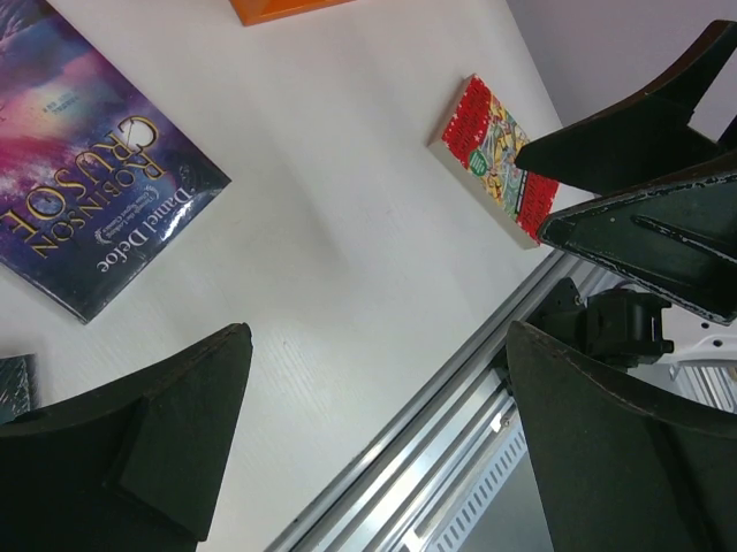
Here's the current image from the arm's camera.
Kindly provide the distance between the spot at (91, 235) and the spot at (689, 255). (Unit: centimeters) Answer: 34.1 cm
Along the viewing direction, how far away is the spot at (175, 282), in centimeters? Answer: 34.6 cm
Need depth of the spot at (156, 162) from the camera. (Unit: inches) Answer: 13.1 in
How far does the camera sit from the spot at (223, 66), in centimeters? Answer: 39.3 cm
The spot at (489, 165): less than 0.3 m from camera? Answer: no
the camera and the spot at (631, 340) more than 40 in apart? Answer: no
